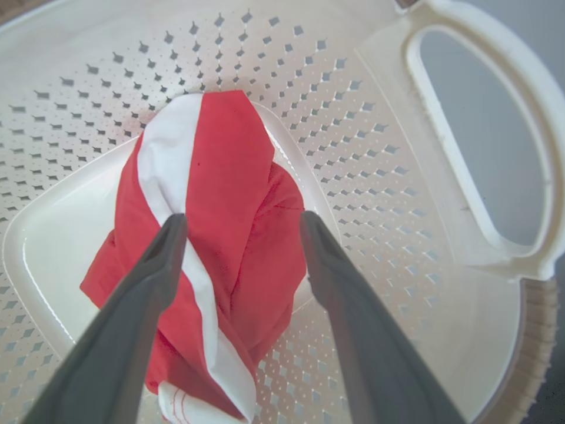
[request] Determine whether the spot at pixel (405, 104) is positioned at a distance of less than 32 centimetres from the camera. Reply YES or NO.
[reply] YES.
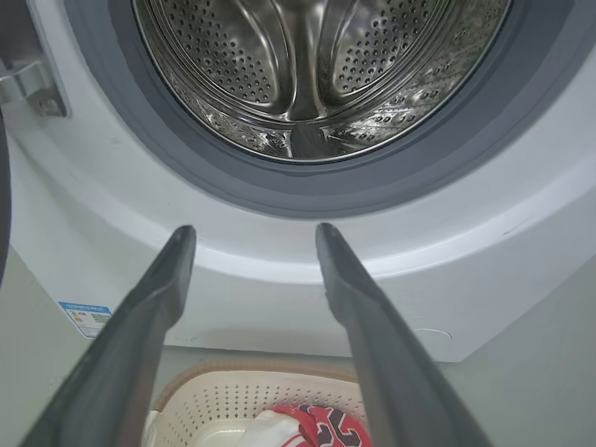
[request] Determine whether the spot at pixel (470, 128) is positioned at a distance of less than 50 centimetres from the camera. Reply YES or NO.
[reply] YES.
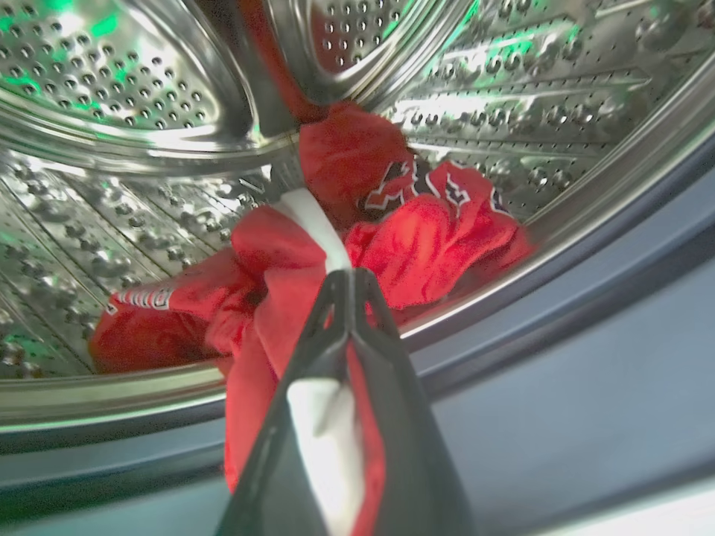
[request] Determine whether the spot at pixel (558, 438) is positioned at a distance of less than 10 centimetres from the camera. Reply YES or NO.
[reply] NO.
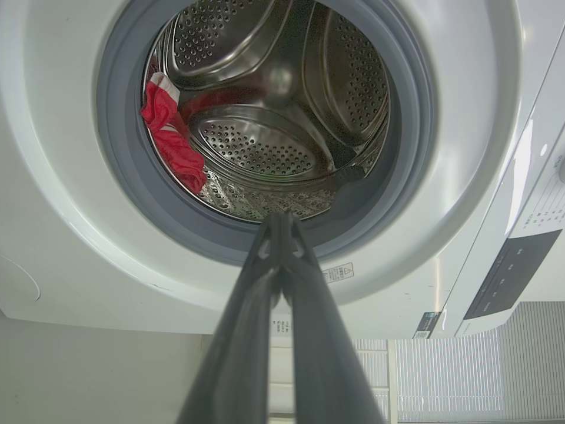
[request] Determine whether the spot at pixel (402, 248) is positioned at a distance of less than 17 centimetres from the camera. Reply YES or NO.
[reply] NO.
